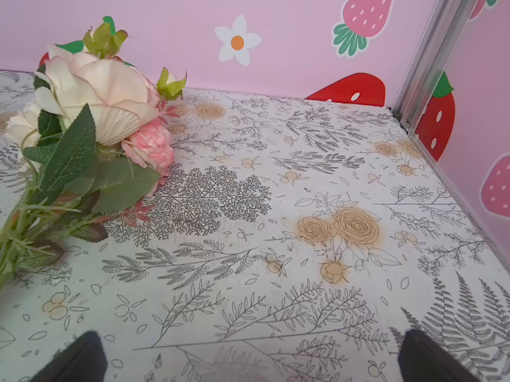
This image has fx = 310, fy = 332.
I'm trying to aim at the bouquet — tell me the sideways and up/down shift.
Go 10.4 cm to the left and 2.2 cm up.
How should I move, left or right, to get my gripper in line with the grey fern-printed table covering?
That's right.
Is the grey fern-printed table covering beyond where the jaws end up after a 23 cm advance along their pointing direction?
no
The bouquet is how far from the camera?
It's roughly 19.4 cm from the lens.
